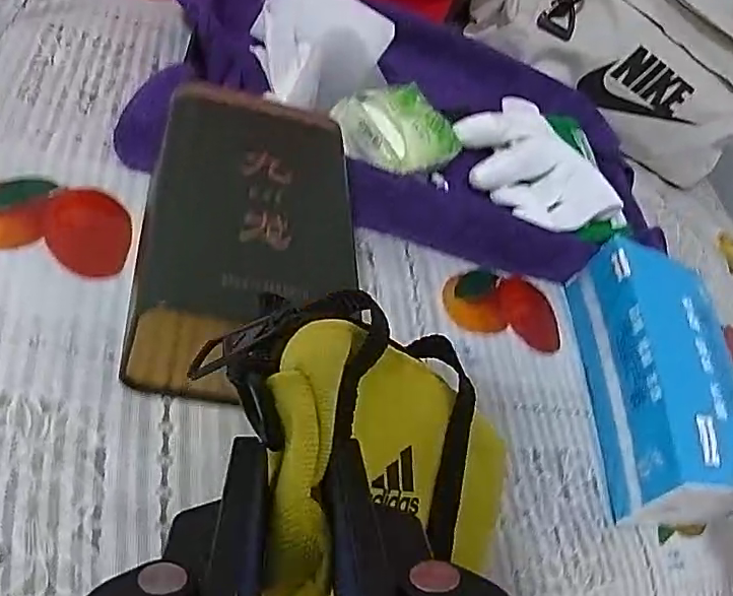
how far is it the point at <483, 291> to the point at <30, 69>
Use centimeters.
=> My estimate is 28.7 centimeters.
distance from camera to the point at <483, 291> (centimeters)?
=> 35.2 centimeters.
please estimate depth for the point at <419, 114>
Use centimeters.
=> Its depth is about 35.6 centimeters.
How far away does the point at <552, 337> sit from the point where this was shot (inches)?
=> Around 14.1 inches.
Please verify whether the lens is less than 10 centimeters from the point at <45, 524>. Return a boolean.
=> false
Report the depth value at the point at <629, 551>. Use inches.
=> That's 11.4 inches.
